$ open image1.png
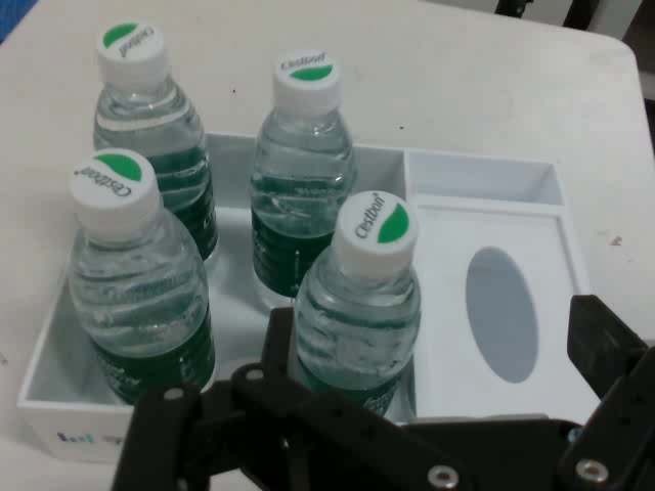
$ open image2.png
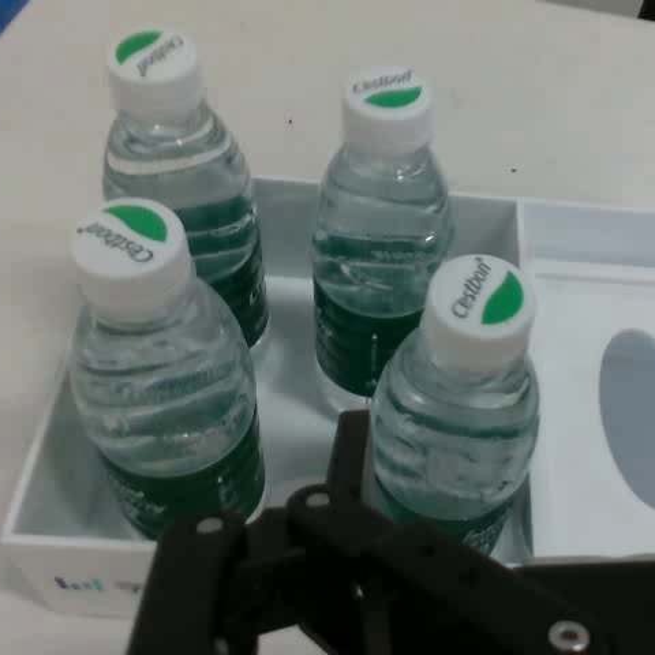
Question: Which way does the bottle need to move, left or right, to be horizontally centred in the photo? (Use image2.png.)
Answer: right

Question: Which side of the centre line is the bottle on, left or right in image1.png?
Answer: left

